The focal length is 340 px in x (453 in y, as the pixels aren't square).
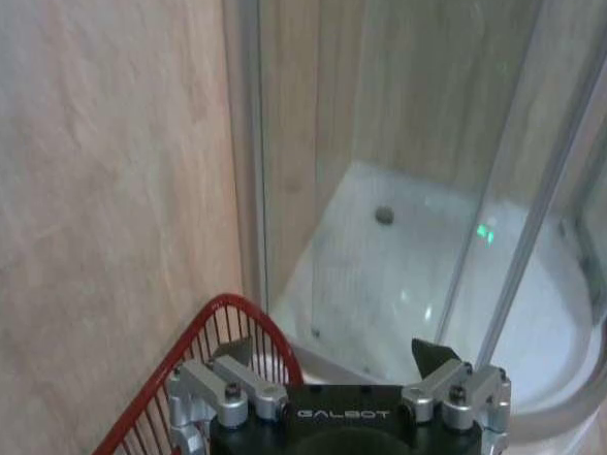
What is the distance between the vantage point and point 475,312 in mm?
523

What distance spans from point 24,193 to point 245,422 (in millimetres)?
253

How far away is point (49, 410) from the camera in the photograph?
32.4 centimetres

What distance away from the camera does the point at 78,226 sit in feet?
1.02

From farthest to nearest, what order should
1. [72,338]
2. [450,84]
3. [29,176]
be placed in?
[450,84]
[72,338]
[29,176]

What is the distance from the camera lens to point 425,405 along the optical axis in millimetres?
118

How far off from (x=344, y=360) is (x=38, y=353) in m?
0.49

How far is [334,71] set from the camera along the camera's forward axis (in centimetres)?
47.0

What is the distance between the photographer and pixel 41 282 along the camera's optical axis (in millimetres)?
293

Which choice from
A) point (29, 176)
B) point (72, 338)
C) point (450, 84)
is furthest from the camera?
point (450, 84)

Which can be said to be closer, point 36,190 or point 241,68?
point 36,190

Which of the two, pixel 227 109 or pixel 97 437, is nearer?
pixel 97 437

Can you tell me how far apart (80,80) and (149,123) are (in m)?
0.08

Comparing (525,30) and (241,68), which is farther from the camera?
(241,68)

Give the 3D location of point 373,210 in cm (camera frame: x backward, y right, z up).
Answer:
(-51.7, 10.9, 1.9)

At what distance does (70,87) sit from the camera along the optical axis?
0.920 feet

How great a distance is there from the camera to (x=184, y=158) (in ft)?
1.38

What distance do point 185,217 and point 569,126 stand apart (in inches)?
19.15

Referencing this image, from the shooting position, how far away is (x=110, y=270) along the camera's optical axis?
0.35 m

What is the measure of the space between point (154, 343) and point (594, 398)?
911mm

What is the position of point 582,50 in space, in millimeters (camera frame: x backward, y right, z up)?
(-357, 308, 147)

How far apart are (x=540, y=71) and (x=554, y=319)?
28.70 inches

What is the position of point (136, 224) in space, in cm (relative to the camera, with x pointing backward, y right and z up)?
(-37.3, -18.2, 0.2)
